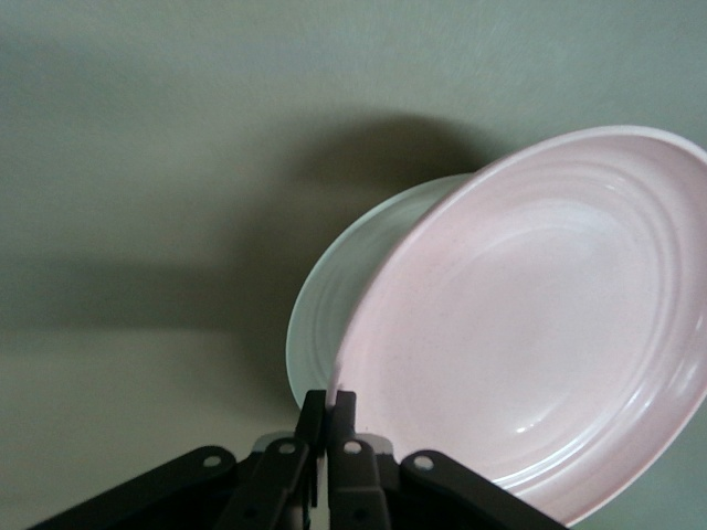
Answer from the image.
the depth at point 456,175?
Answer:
about 8.5 inches
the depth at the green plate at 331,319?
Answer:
about 8.8 inches
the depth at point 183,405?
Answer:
about 9.8 inches
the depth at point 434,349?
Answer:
about 7.5 inches
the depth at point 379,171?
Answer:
about 8.5 inches
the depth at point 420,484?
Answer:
about 4.1 inches
